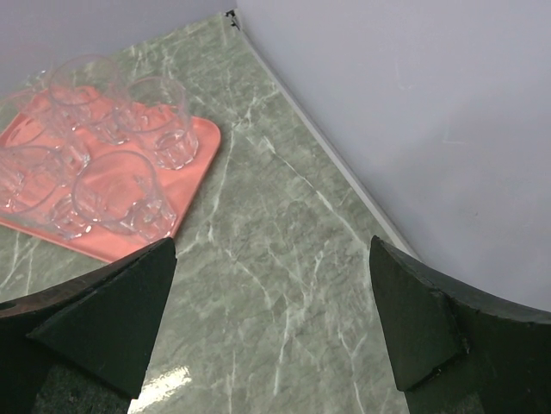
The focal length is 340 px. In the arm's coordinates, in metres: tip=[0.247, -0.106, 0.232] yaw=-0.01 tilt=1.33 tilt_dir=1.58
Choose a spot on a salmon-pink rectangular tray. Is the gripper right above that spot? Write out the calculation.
Salmon-pink rectangular tray: pixel (102, 245)
Where the gripper would land: (293, 320)
Gap right in the image ≈ -0.226 m
Gap up in the image ≈ 0.082 m
Image right, in the arm's axes = (cos(yaw), sin(yaw)) = (cos(-0.01), sin(-0.01)) = (1.000, -0.010)
Image up, in the arm's axes = (-sin(yaw), cos(yaw)) = (0.010, 1.000)
Move = gap right × image right + gap up × image up = -0.226 × (1.000, -0.010) + 0.082 × (0.010, 1.000) = (-0.225, 0.084) m
New position = tip + move = (0.247, -0.106) + (-0.225, 0.084) = (0.022, -0.022) m
Distance to move = √((-0.225)² + 0.084²) = 0.240 m
Lined up (within 0.02 m)? 0.240 ≥ 0.02, so no
